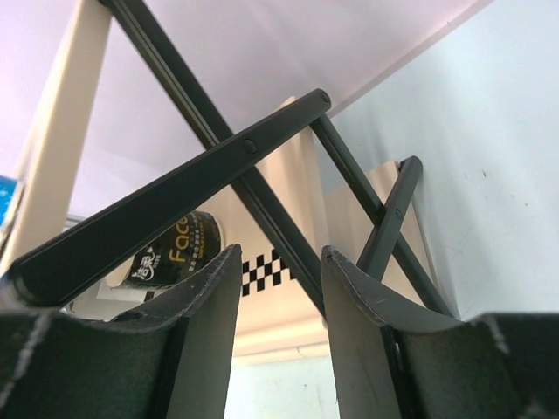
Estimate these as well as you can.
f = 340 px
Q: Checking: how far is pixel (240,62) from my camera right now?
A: 58 centimeters.
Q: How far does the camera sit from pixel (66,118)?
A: 22 centimeters.
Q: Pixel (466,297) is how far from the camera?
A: 40 centimeters.
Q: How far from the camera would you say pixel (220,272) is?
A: 11 centimeters.
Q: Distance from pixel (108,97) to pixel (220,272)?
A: 65 centimeters.
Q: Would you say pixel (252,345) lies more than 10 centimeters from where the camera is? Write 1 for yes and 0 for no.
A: 1
